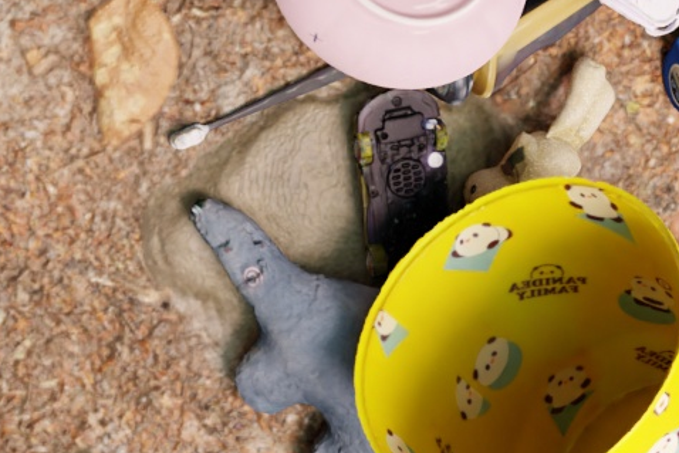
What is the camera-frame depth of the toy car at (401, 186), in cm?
95.4
